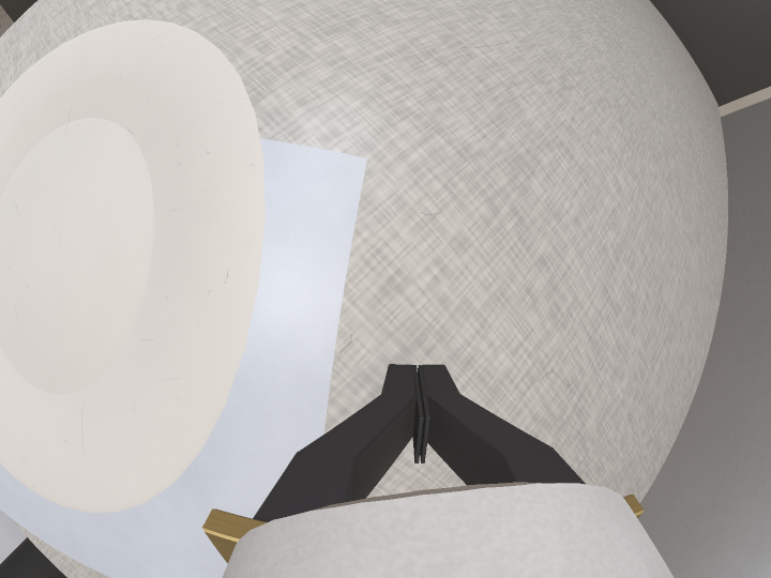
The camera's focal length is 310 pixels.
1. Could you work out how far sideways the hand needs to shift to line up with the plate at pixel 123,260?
left by 0.113 metres
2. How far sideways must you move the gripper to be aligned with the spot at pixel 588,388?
right by 0.109 metres
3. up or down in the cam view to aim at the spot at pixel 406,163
up
